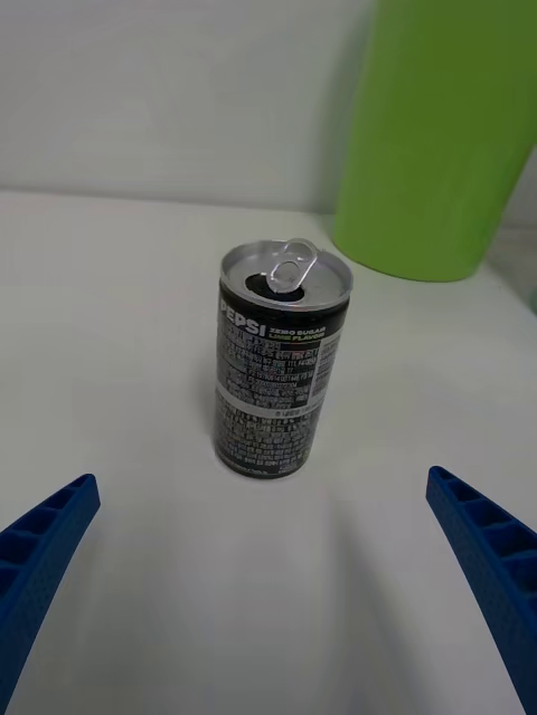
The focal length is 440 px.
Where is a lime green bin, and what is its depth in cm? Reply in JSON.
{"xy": [444, 117], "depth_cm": 32.1}
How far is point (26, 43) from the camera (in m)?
0.394
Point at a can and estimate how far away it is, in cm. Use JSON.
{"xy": [280, 324], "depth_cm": 15.7}
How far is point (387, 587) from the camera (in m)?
0.177
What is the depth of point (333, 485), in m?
0.217
